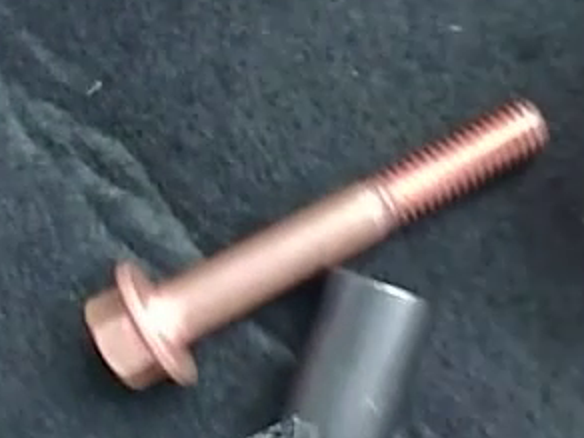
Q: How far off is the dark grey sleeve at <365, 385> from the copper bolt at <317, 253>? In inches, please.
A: 0.9 in
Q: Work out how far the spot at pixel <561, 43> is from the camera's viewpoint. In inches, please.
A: 5.6 in
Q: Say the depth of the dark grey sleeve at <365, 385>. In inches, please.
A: 5.0 in
